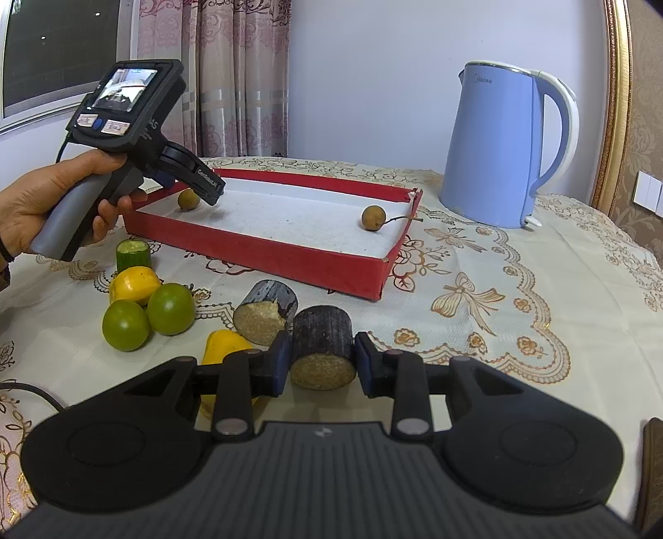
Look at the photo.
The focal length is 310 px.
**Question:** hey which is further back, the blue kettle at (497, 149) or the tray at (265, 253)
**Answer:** The blue kettle.

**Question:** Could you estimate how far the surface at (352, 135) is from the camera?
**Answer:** 1194 millimeters.

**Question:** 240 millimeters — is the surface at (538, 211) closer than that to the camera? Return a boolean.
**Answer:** False

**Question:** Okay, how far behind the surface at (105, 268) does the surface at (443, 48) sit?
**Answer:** 565 millimeters.

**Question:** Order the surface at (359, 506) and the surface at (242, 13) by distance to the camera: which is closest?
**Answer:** The surface at (359, 506).

